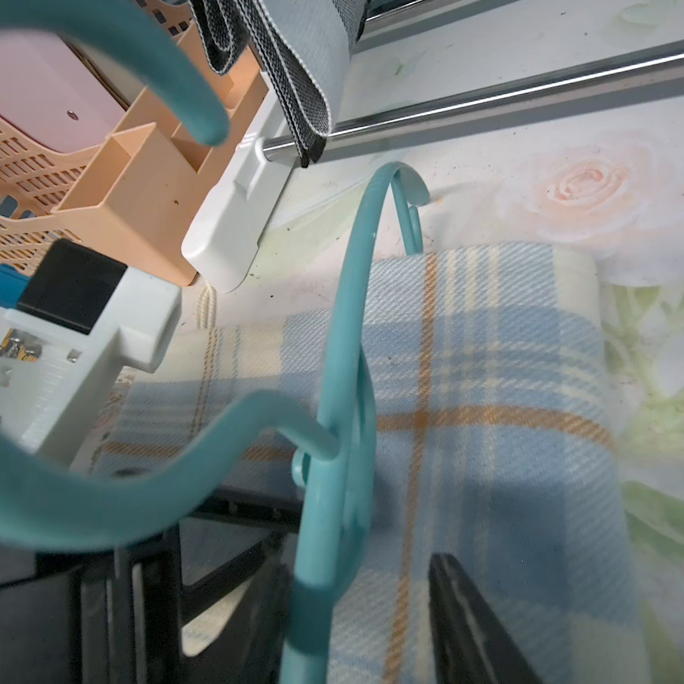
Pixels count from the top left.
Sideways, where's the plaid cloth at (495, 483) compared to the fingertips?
Approximately 54 mm right.
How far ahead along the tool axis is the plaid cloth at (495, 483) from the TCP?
49 mm from the fingertips.
